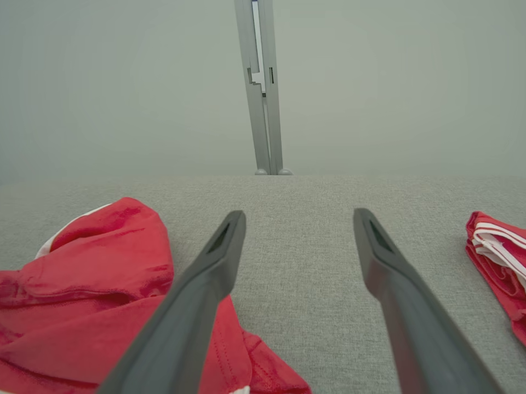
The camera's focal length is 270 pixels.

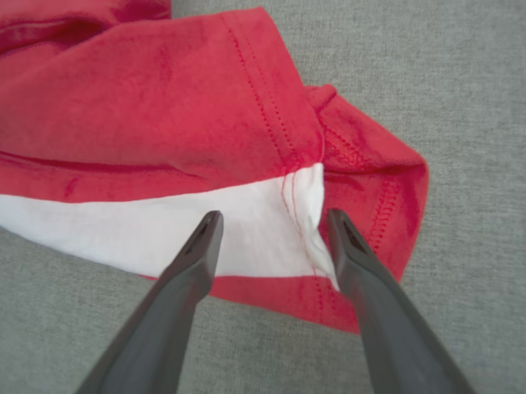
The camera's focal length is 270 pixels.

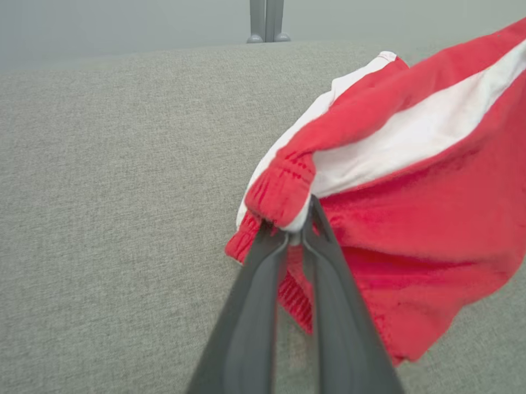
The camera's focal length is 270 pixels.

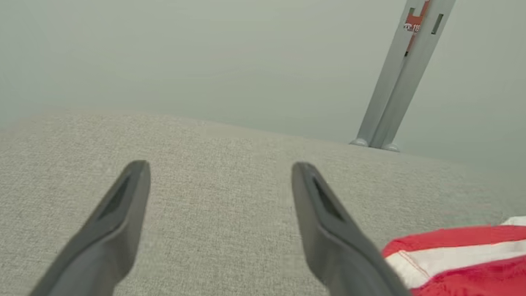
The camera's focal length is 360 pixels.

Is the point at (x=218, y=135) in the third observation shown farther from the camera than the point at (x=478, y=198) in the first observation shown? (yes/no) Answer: No.
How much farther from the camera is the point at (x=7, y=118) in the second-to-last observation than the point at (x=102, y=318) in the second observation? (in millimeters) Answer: 118 millimeters.
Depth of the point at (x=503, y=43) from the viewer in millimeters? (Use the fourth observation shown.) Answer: 696 millimeters.
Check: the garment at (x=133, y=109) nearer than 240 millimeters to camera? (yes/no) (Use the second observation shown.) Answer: Yes.
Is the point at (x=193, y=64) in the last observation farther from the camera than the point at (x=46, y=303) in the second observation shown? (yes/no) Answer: Yes.
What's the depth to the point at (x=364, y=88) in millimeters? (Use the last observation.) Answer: 737 millimeters.
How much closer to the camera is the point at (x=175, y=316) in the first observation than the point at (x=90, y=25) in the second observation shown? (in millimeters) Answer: 31 millimeters.
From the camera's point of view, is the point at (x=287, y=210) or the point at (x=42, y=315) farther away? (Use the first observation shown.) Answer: The point at (x=287, y=210).
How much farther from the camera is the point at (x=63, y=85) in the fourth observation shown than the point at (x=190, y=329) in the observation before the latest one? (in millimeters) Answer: 581 millimeters.
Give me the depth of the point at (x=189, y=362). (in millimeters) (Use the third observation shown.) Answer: 147 millimeters.
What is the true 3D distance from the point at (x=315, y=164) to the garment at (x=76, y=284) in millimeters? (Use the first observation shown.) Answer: 632 millimeters.
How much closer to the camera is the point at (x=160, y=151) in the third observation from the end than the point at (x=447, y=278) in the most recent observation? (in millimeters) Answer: 112 millimeters.
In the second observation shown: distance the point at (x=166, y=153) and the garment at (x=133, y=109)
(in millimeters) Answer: 21 millimeters.
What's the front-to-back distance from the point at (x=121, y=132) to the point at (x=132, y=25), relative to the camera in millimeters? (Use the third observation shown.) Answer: 316 millimeters.
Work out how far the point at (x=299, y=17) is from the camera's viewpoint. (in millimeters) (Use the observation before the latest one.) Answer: 603 millimeters.
